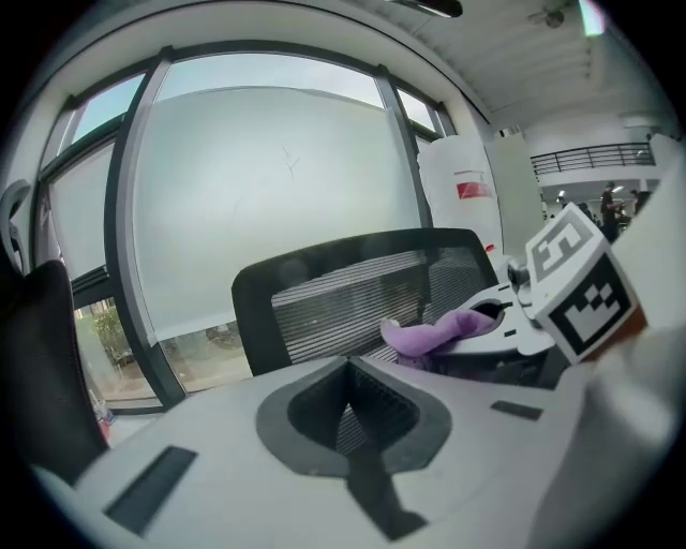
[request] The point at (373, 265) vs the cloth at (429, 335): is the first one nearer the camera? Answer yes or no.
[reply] No
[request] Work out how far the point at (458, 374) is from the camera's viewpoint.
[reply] ~0.138 m
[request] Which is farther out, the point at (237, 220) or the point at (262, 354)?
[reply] The point at (237, 220)
